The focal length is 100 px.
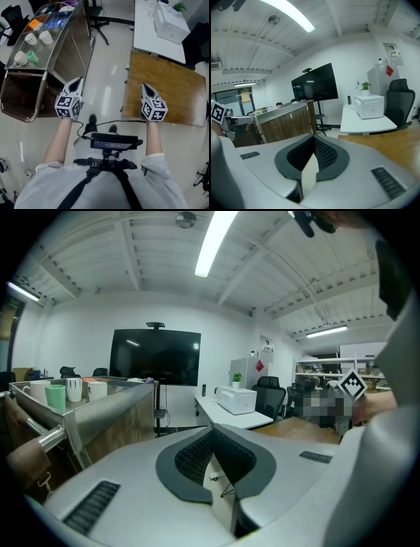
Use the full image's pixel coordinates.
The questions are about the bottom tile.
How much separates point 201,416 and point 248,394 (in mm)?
1136

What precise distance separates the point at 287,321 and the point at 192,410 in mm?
3535

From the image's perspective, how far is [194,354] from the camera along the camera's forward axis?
122.9 cm

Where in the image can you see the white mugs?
(75, 389)

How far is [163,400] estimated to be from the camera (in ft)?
5.220

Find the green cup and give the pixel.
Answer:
[56,397]

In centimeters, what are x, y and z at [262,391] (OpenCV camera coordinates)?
(77.5, 21.9, 140.5)

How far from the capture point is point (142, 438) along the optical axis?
460 millimetres

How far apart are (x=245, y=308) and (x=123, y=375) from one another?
283.6 cm

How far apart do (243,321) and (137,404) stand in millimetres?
2493

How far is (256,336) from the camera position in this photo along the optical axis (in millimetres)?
2060

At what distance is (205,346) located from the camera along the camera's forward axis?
1827 mm

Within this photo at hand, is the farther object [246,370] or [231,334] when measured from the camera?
[231,334]

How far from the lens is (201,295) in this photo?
175.0 cm

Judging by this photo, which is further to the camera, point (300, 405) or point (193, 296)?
point (300, 405)

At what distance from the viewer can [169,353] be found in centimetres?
115.7

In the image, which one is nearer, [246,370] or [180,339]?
[180,339]

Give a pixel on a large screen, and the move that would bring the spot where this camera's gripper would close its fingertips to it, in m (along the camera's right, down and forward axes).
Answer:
[155,356], offset (-0.692, -0.307, 1.010)

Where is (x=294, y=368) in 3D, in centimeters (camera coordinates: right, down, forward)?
(288.7, -32.1, 281.9)

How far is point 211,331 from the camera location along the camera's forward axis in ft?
6.095
